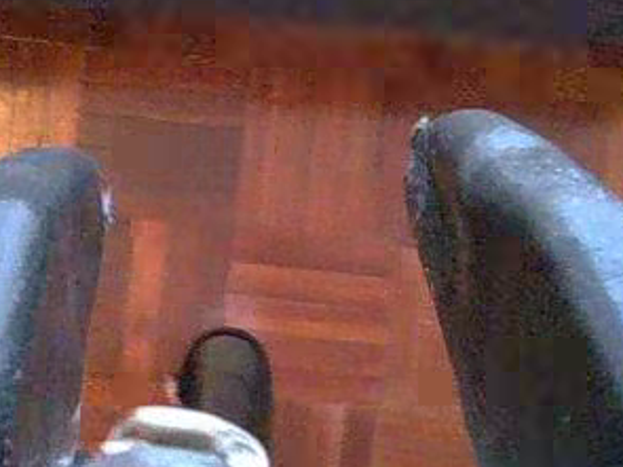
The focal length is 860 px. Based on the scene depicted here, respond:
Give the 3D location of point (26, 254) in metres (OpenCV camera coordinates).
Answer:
(-0.023, 0.002, 0.066)

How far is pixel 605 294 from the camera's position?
2.48 inches

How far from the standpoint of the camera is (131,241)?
2.240ft

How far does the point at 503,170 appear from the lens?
0.078m

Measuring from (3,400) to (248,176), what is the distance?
2.064 ft

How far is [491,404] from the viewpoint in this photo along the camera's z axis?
0.079 metres

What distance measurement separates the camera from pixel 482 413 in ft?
0.268

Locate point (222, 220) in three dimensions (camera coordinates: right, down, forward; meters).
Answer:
(-0.074, -0.009, 0.682)

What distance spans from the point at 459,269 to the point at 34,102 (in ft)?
2.104

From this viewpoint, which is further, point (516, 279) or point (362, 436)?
point (362, 436)

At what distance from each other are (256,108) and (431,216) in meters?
0.599

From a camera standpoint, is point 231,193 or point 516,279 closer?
point 516,279

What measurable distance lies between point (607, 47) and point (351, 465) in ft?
1.288

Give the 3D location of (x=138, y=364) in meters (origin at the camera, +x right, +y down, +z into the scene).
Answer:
(-0.144, 0.108, 0.681)

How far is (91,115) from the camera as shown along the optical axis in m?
0.681

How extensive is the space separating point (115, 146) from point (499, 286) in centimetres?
63.5

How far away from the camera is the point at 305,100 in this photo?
2.243 feet

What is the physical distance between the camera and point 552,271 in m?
0.067

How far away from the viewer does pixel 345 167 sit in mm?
684

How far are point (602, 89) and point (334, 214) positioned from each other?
0.776 feet
